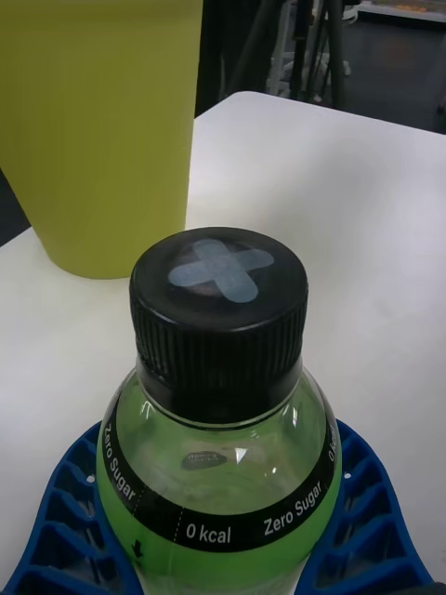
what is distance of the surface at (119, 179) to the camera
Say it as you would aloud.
twenty-nine centimetres
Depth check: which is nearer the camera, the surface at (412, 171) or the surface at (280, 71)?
the surface at (412, 171)
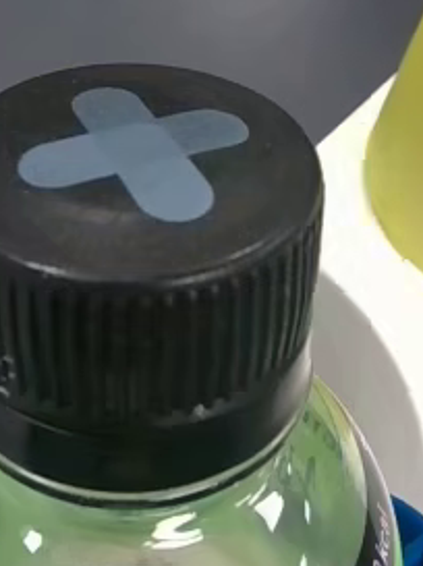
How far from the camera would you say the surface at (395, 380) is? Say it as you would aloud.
thirty centimetres
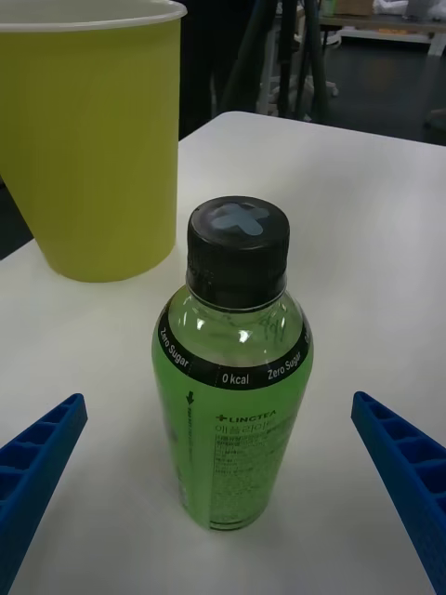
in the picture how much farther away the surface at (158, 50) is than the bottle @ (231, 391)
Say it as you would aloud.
sixteen centimetres
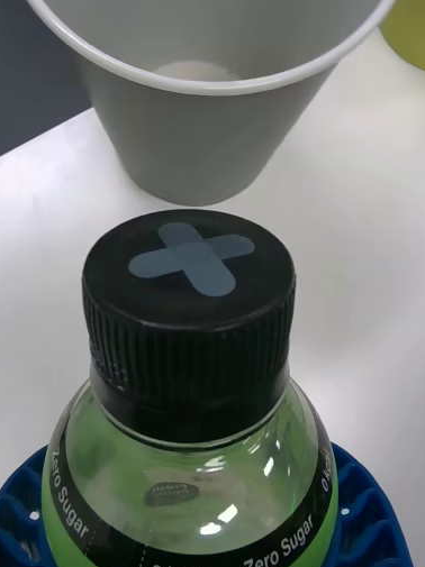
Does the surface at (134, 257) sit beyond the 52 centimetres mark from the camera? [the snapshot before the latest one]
no
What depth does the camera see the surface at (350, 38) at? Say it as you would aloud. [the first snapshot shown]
four hundred twenty-seven centimetres
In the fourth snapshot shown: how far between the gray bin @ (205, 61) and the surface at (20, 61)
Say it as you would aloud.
nineteen centimetres
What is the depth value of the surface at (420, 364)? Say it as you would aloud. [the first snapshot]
thirty-two centimetres
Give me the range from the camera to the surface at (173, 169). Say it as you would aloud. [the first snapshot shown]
thirty-two centimetres
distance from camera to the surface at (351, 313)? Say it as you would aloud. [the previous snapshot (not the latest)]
thirty-seven centimetres
